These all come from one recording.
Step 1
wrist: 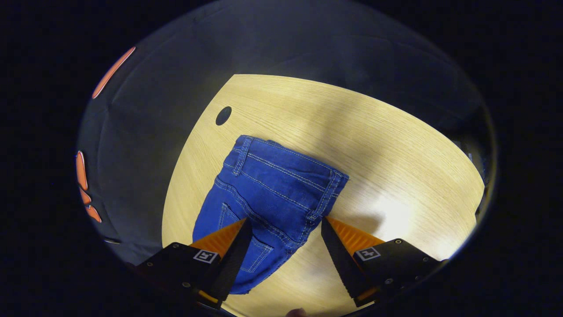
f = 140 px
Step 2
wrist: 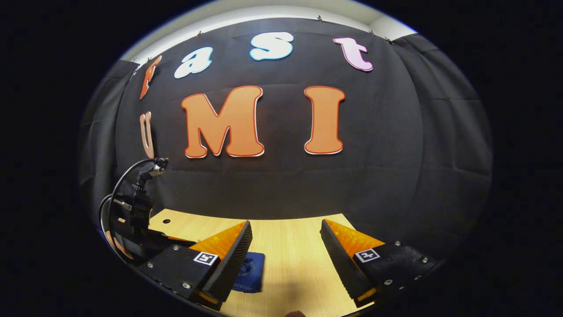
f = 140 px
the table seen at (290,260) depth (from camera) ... 0.373 m
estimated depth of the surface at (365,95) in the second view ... 0.484 m
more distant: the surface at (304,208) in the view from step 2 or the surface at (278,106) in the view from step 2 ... The surface at (304,208) in the view from step 2
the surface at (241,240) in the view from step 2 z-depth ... 0.102 m
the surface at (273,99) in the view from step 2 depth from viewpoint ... 0.472 m
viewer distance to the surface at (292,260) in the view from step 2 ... 0.370 m
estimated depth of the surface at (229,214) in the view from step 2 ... 0.634 m
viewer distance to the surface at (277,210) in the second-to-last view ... 0.153 m
